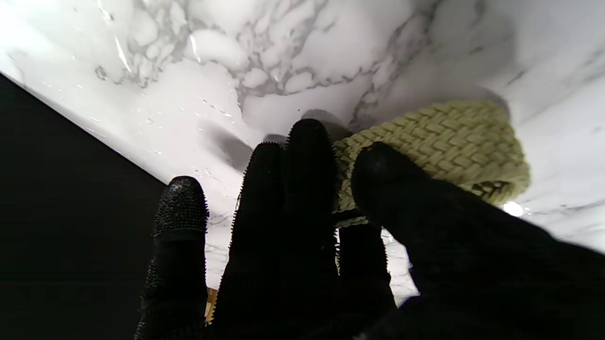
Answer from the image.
**Question:** Farther one, point (452, 46) or point (78, 127)?
**Answer:** point (78, 127)

**Question:** So which is further, point (176, 250) or point (114, 233)?
**Answer:** point (114, 233)

**Question:** Tell me the distance between the camera and point (159, 304). Give it in m. Number only.
**Answer:** 0.09

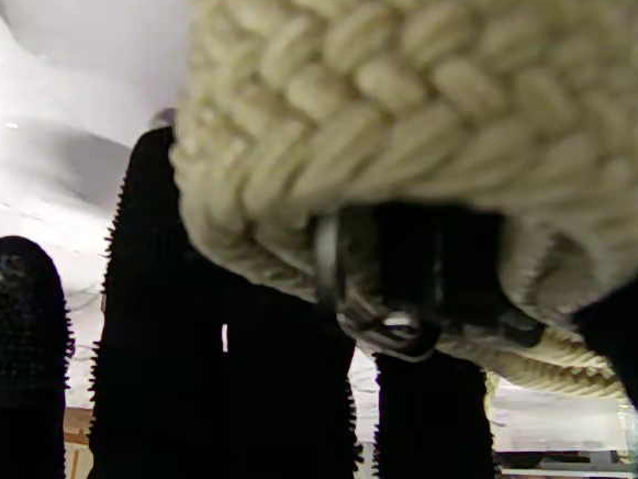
**Question:** Farther one, point (120, 51) or point (553, 190)?
**Answer:** point (120, 51)

**Question:** So which is further, point (51, 191) or point (126, 81)?
**Answer:** point (51, 191)

**Question:** Tell me the distance between the camera and point (103, 92). Give it in m. Number only.
**Answer:** 0.09

